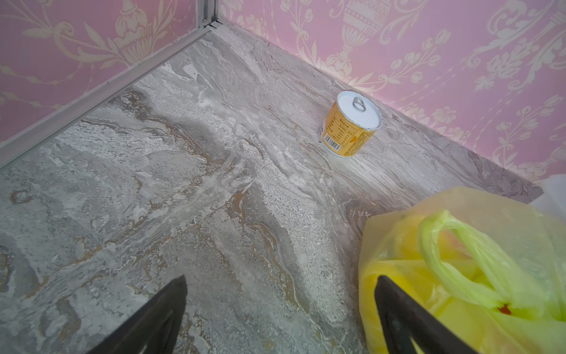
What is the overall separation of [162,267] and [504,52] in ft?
2.064

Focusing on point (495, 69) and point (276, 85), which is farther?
point (495, 69)

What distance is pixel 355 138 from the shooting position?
28.6cm

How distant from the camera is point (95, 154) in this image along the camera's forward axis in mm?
202

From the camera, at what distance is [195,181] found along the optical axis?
22.0cm

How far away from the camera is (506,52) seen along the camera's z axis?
0.371m

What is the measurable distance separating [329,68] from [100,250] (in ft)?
1.676

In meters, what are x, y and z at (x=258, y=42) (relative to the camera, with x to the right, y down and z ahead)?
(-0.047, -0.266, 0.429)

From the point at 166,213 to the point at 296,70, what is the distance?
35.5 centimetres

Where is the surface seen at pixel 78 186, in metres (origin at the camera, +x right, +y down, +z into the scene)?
(-0.186, 0.011, 0.182)

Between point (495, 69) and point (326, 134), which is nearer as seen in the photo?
point (326, 134)

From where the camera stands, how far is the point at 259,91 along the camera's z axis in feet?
1.114

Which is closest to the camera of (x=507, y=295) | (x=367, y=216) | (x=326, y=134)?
(x=507, y=295)

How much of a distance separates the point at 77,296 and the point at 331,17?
1.759 ft

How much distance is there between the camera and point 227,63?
353 millimetres

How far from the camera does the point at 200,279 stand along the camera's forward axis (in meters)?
0.174

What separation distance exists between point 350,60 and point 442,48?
6.88 inches

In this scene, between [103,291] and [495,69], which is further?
[495,69]

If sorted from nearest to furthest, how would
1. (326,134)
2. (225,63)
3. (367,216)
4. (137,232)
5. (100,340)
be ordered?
1. (100,340)
2. (137,232)
3. (367,216)
4. (326,134)
5. (225,63)

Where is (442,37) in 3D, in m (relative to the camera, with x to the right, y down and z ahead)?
(0.313, -0.246, 0.383)

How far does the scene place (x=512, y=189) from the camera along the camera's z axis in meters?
0.442

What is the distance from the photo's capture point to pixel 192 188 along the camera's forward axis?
215mm

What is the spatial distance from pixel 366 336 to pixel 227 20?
0.591 meters
